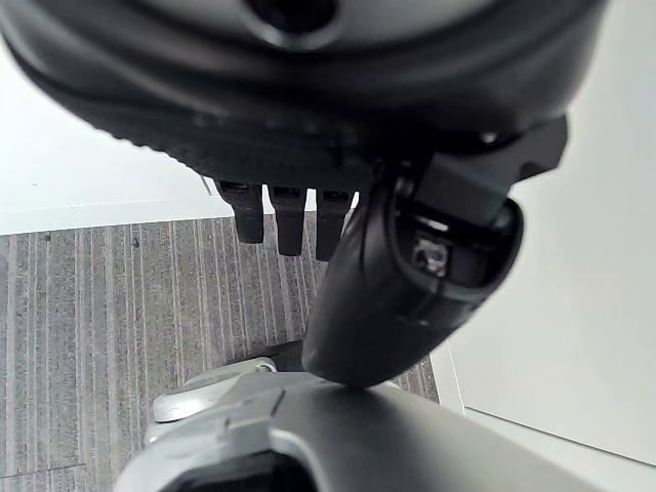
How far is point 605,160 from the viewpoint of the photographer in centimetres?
23.5

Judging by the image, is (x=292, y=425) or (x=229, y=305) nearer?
(x=292, y=425)

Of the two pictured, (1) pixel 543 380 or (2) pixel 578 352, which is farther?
(1) pixel 543 380

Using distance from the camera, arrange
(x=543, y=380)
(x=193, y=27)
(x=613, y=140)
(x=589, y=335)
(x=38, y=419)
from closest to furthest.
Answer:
(x=193, y=27), (x=613, y=140), (x=589, y=335), (x=543, y=380), (x=38, y=419)

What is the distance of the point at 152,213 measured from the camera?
1.992 ft

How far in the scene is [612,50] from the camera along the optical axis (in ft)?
0.705

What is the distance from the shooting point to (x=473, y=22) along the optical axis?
1.50 inches

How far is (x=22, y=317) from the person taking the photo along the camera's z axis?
0.560m

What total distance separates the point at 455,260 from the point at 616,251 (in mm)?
265

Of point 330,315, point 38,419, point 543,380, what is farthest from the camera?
point 38,419

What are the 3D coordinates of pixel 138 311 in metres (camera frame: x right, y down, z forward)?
(-0.389, 0.102, 0.593)

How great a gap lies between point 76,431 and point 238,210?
0.669 m

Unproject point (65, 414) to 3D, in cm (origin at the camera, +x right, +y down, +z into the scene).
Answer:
(-48.6, 27.4, 53.7)

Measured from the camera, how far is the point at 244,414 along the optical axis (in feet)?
0.206

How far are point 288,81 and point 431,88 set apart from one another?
2.1cm

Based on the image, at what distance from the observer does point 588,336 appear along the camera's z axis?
27.3cm

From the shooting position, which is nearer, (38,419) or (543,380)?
(543,380)

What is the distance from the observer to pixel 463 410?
543 mm

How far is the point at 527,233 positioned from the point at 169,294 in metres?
0.609

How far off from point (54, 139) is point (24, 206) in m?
0.223

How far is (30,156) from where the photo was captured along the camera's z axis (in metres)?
0.406

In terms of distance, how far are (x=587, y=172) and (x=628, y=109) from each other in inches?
2.02

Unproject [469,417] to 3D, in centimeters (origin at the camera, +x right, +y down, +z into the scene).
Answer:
(21.4, 27.0, 52.4)
